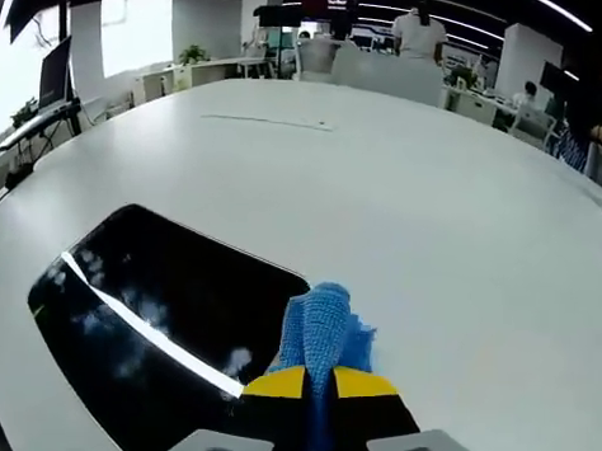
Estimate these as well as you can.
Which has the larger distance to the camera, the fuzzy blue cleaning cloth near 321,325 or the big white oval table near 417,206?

the big white oval table

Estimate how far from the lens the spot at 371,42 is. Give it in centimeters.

401.0 cm

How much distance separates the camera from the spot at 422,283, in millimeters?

182 mm

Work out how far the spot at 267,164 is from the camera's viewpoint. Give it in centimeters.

33.1 cm

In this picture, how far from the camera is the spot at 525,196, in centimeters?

33.0 cm

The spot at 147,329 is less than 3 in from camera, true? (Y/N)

N

